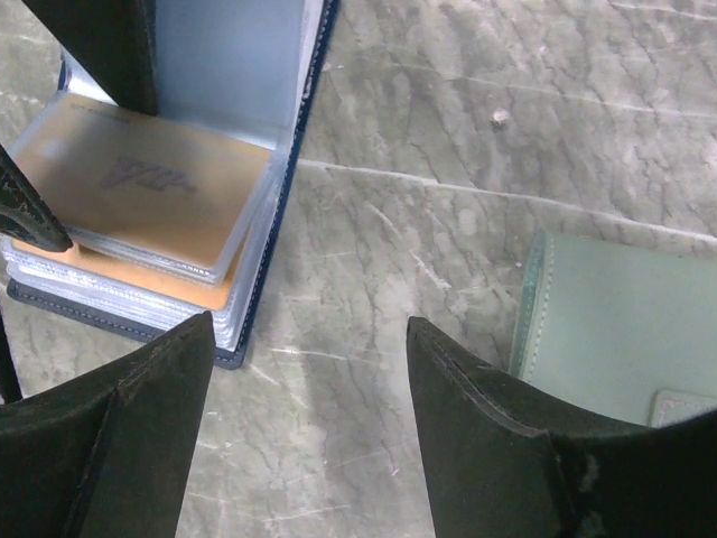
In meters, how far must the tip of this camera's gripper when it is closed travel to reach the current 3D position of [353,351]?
0.054

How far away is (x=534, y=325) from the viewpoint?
0.540 feet

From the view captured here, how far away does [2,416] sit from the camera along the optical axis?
0.234 ft

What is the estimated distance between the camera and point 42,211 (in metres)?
0.130

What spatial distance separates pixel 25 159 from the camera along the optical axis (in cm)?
16.5

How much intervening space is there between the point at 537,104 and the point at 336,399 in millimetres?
139

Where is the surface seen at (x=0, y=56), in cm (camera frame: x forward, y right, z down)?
(19.2, -15.0, -8.9)

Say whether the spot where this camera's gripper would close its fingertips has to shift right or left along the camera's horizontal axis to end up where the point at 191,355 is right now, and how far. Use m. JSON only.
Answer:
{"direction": "left", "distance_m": 0.027}

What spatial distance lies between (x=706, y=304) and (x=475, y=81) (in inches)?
4.32

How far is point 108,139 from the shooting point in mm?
173

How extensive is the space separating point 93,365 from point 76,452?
6.25 inches

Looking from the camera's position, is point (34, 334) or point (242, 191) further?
point (34, 334)

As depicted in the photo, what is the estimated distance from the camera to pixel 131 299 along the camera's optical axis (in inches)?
7.03

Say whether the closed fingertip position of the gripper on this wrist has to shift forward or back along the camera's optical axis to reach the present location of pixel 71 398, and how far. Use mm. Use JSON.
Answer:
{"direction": "back", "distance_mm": 68}

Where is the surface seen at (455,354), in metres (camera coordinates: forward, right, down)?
(0.110, 0.021, 0.019)

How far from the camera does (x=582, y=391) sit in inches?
6.43

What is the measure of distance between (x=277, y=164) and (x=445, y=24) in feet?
0.267

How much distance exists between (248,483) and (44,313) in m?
0.117

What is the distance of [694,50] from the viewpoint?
0.180 metres

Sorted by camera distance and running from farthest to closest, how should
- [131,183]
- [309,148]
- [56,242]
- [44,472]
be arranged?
[309,148]
[131,183]
[56,242]
[44,472]

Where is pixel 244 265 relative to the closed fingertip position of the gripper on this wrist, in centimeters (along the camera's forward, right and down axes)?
(3.0, -2.7, -1.9)

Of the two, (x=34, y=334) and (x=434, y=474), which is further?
(x=34, y=334)

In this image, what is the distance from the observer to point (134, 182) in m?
0.167

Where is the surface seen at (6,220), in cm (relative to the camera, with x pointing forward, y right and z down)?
(13.2, -10.2, -1.4)

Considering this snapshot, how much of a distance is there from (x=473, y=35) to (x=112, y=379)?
168 millimetres

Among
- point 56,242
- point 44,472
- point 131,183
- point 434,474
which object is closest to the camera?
point 44,472
